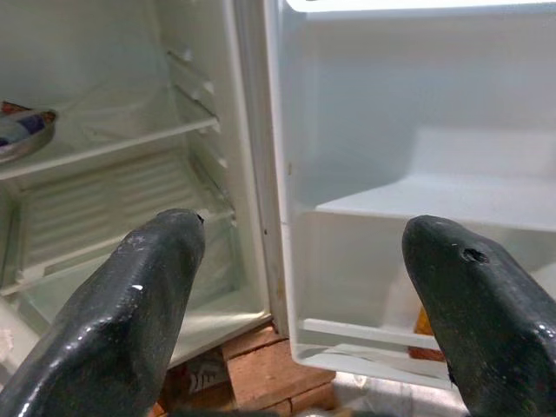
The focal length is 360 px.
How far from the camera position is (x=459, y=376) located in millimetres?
78

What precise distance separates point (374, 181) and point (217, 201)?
31.3cm

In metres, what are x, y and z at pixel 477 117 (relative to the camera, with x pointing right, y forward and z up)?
(0.211, 0.367, 0.098)

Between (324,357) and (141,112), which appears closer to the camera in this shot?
(141,112)

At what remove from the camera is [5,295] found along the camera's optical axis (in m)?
0.516

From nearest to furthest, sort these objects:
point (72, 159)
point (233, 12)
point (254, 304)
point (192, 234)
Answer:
point (192, 234), point (233, 12), point (72, 159), point (254, 304)

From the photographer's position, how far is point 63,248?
0.561 m

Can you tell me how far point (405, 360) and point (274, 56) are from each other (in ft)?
1.701

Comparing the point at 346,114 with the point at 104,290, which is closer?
the point at 104,290

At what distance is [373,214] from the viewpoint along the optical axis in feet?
1.309

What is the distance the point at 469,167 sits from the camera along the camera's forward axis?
400 mm

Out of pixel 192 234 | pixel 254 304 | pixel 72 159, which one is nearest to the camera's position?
pixel 192 234

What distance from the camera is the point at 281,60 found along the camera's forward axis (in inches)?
12.05

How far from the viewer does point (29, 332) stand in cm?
55.6

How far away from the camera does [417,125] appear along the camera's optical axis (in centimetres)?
38.7

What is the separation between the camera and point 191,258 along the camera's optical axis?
0.091 metres

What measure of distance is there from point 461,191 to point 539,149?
8.6cm

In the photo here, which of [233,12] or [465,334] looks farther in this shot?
[233,12]

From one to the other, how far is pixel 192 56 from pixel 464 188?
0.433m

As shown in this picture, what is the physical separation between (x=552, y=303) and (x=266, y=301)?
67.0cm

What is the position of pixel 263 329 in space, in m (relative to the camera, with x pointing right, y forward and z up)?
(-0.032, 0.746, -0.256)

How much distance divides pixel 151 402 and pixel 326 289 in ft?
1.667

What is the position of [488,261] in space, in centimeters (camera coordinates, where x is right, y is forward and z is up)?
(4.2, 6.8, -1.0)
